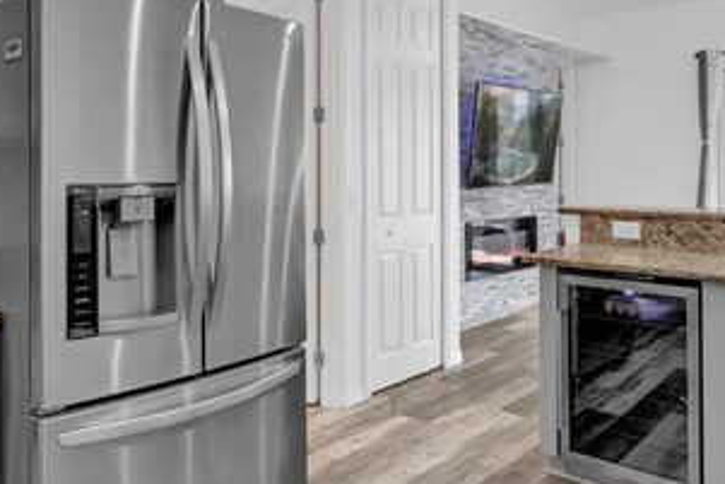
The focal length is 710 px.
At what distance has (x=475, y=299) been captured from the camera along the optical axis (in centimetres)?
574

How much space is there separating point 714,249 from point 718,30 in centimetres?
460

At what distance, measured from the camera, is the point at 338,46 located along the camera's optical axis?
374 cm

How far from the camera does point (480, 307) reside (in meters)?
5.82

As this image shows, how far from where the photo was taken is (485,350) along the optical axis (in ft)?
17.0

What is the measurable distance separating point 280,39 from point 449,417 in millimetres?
2339

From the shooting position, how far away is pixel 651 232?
339 centimetres

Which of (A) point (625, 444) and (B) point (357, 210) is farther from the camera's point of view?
(B) point (357, 210)

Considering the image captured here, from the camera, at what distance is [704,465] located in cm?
277

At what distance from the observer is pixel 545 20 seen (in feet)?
23.4

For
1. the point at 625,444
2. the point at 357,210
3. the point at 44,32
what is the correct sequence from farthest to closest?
the point at 357,210, the point at 625,444, the point at 44,32

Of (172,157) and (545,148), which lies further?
(545,148)

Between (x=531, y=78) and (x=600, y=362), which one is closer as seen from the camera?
(x=600, y=362)

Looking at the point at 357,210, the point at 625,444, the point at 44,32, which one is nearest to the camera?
the point at 44,32

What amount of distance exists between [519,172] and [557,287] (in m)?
3.15

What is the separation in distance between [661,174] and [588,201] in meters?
0.80

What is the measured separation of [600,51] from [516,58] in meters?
1.97

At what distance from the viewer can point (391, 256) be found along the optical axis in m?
4.18

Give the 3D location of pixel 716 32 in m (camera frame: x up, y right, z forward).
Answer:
(2.04, 3.40, 6.89)

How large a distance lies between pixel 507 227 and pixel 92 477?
4692mm

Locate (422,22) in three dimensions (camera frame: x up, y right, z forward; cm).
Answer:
(137, 37, 435)

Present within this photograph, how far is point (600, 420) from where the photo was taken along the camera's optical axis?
312cm

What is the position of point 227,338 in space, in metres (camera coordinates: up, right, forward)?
(-0.28, -0.41, 2.18)
